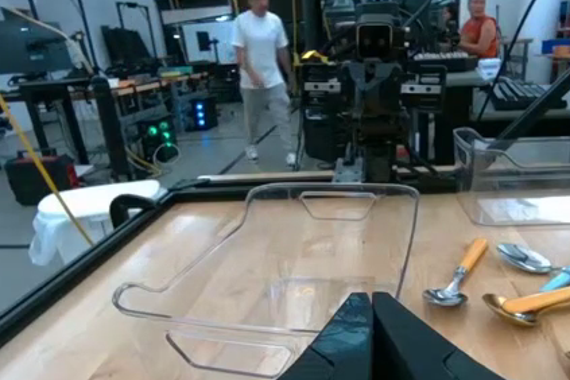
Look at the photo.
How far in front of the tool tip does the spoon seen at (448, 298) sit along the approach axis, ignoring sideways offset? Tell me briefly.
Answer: Approx. 11.1 inches.
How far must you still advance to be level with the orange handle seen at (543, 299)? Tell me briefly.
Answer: It's 10.0 inches.
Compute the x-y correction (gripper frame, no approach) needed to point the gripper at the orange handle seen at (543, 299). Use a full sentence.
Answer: It's 7.2 inches right and 5.0 inches down in the gripper's frame.
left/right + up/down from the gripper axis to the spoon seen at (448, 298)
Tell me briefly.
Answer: Move the gripper 4.2 inches right and 5.5 inches down.
